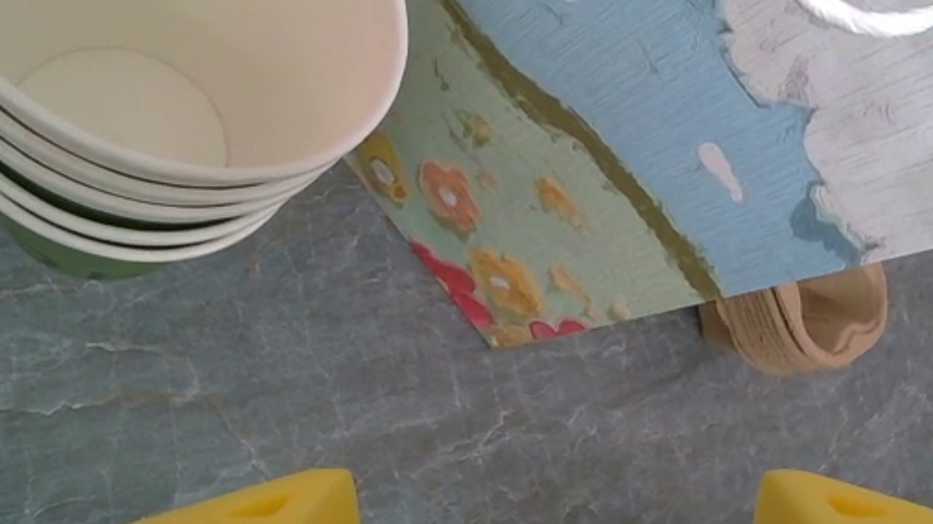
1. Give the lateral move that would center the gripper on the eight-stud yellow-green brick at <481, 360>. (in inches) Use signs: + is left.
not in the image
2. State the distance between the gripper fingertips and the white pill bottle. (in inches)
can't see any white pill bottle
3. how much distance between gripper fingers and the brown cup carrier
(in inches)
12.2
